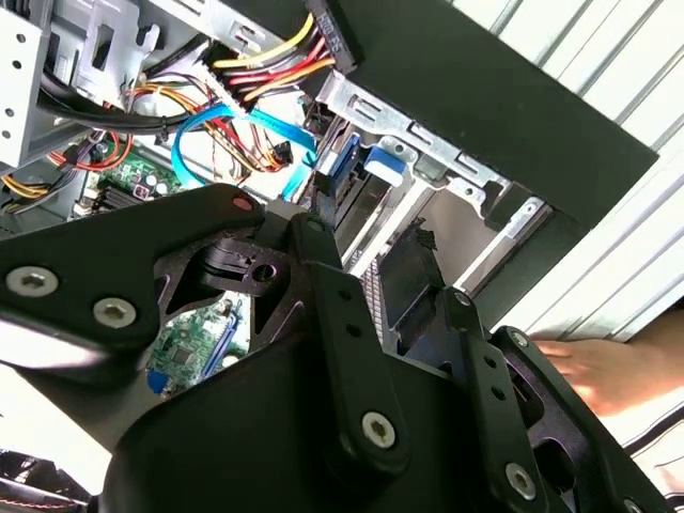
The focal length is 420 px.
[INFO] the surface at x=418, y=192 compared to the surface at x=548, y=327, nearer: surface at x=418, y=192
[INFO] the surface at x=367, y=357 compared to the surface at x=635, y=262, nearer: surface at x=367, y=357
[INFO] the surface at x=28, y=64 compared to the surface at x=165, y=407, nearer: surface at x=165, y=407
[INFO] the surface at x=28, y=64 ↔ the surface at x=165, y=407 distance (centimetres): 16.0
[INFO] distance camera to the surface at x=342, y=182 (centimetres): 18.5
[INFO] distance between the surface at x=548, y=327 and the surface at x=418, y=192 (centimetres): 30.5
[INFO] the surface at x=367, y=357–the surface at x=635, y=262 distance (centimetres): 39.3
